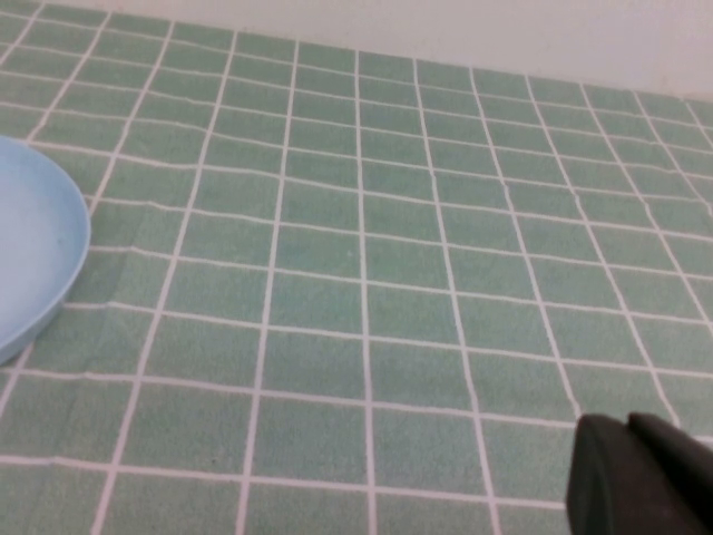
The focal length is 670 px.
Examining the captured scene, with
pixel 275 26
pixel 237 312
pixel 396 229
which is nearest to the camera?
pixel 237 312

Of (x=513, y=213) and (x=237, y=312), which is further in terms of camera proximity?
(x=513, y=213)

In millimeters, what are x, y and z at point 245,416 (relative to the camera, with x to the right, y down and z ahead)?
(-44, 62, 294)

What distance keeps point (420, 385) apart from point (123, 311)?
0.146 meters

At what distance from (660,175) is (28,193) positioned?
42.6 cm

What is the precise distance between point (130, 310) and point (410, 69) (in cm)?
33.3

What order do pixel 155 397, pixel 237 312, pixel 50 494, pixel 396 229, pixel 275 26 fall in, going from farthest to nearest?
1. pixel 275 26
2. pixel 396 229
3. pixel 237 312
4. pixel 155 397
5. pixel 50 494

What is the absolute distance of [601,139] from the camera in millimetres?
527

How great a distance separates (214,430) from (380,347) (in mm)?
92

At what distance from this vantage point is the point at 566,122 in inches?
21.19

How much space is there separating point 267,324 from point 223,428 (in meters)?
0.061

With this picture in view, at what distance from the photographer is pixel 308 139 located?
0.452m

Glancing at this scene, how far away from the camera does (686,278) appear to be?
0.417 metres

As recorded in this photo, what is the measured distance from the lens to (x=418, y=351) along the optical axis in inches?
13.25

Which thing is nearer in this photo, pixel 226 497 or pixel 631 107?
pixel 226 497

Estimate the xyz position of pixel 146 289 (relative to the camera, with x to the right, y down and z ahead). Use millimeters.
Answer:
(-99, 7, 334)

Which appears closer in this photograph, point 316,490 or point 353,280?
point 316,490

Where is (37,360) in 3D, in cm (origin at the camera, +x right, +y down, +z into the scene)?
(-13.5, 3.7, 29.5)

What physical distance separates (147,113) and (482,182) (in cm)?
22.5

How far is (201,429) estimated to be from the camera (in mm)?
286

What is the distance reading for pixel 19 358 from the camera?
0.964 ft

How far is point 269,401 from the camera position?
11.85 inches

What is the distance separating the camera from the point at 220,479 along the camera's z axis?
27.3 cm
